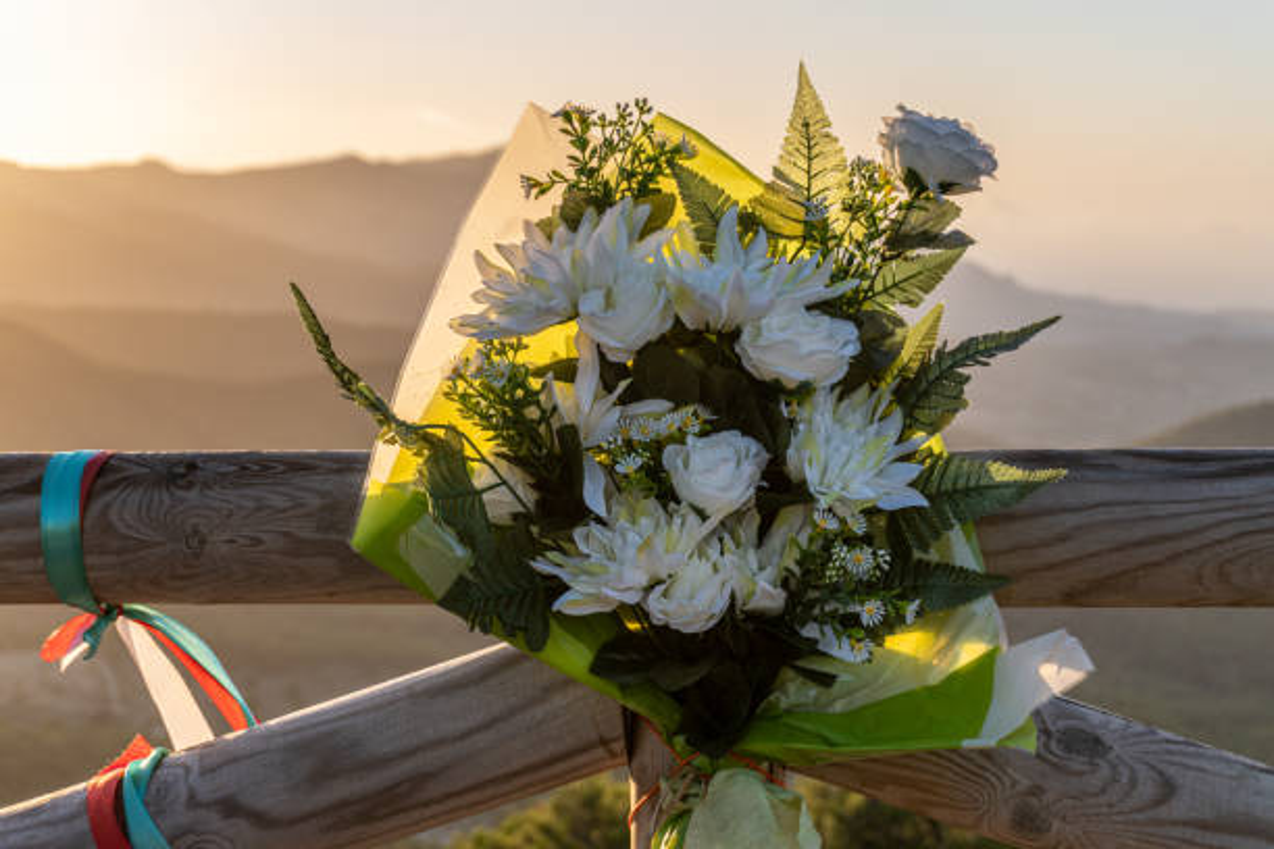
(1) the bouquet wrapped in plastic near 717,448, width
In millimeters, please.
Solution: around 458 mm
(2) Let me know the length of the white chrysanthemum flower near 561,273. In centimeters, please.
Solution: around 14.0 cm
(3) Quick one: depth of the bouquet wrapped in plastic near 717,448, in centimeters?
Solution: around 85.8 cm
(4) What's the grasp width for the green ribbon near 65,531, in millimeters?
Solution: around 34 mm
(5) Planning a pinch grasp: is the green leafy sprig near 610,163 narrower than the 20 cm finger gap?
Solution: yes
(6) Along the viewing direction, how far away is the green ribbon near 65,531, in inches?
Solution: around 47.1 in
